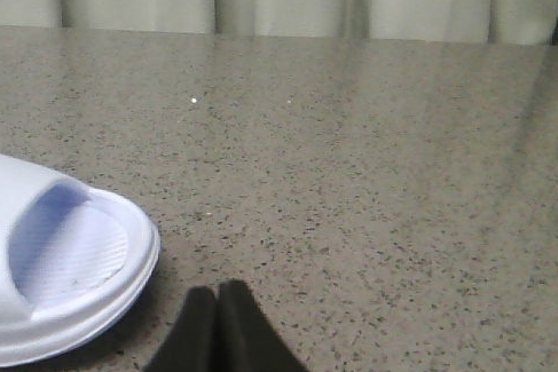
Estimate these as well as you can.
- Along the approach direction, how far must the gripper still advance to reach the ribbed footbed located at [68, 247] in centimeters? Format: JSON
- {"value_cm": 11.0}
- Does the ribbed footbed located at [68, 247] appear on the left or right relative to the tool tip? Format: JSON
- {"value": "left"}
